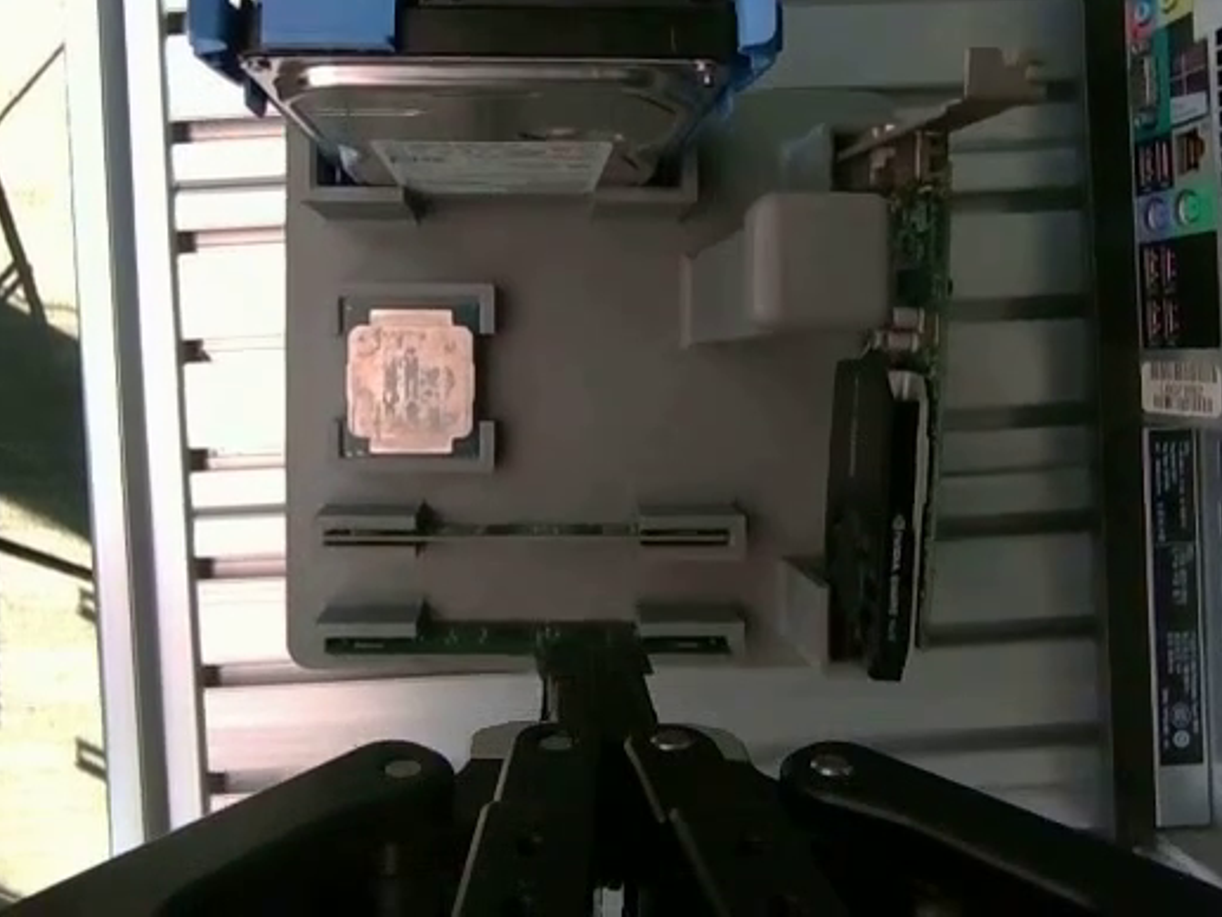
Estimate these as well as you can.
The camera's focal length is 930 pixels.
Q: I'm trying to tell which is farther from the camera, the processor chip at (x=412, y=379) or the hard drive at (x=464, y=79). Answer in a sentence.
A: The processor chip is further away.
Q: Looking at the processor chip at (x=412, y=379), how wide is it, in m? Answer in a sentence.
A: It measures about 0.044 m.
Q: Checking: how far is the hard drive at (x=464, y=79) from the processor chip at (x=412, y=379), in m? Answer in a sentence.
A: It's about 0.147 m.
